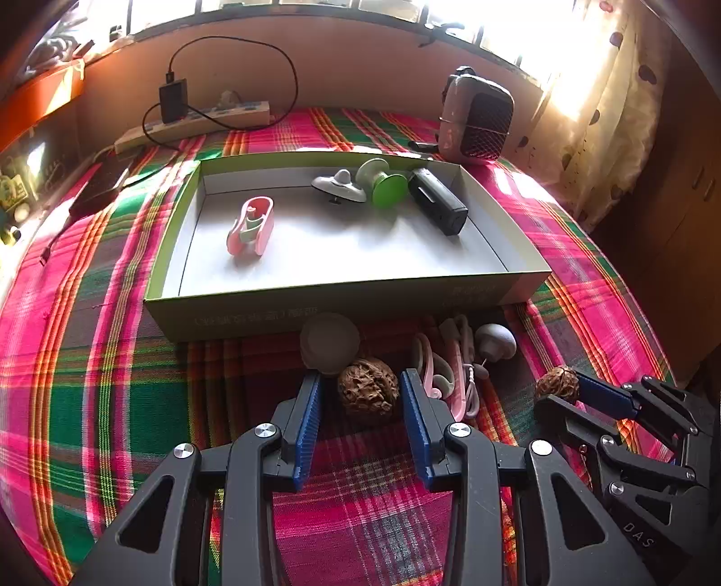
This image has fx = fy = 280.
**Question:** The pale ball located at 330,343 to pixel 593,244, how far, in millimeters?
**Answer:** 422

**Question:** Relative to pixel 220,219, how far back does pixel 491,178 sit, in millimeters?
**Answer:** 152

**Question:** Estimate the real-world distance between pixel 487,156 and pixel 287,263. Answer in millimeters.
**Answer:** 335

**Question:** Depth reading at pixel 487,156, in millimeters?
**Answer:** 326

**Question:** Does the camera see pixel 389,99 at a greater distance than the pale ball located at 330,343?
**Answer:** yes

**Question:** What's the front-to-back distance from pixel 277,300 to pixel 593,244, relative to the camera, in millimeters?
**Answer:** 184

